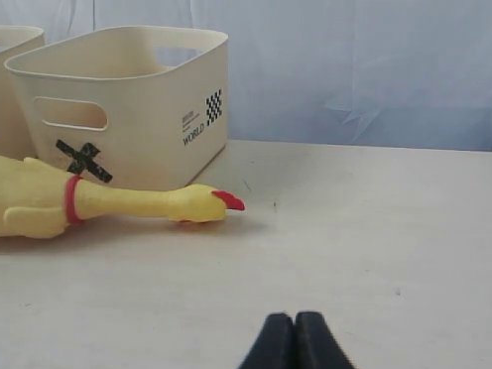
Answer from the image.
From the end effector fingertips to the chicken it is 41 cm.
